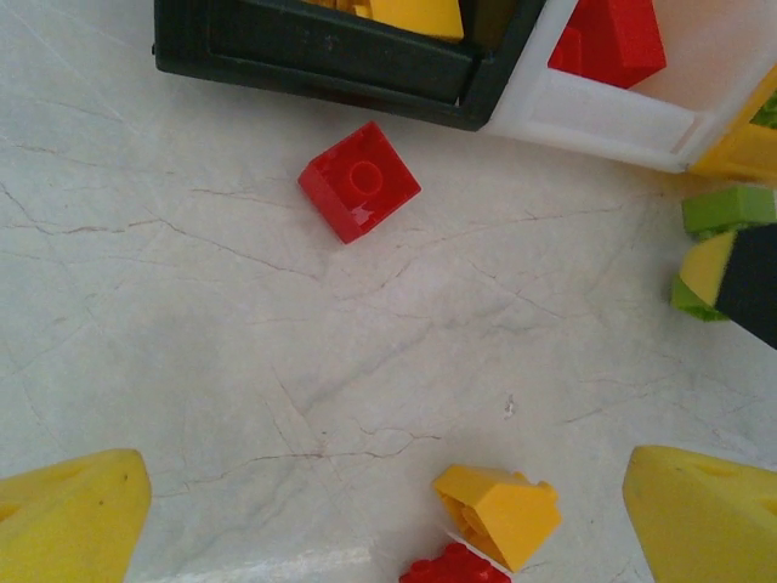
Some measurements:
(1) A robot computes the horizontal offset from the red lego seen at 359,182 to the yellow lego seen at 499,513 in image pixels, with x increasing rightward. Is that offset negative or positive?
Solution: Positive
(2) If columns are counted from the image's left edge, is the yellow lego seen at 499,513's column number minus the red lego seen at 359,182's positive or negative?
Solution: Positive
(3) If a waterline drawn on the image rose steadily from its bottom edge, which of the yellow lego seen at 499,513 or the red lego seen at 359,182 would it reach first?
Solution: The yellow lego
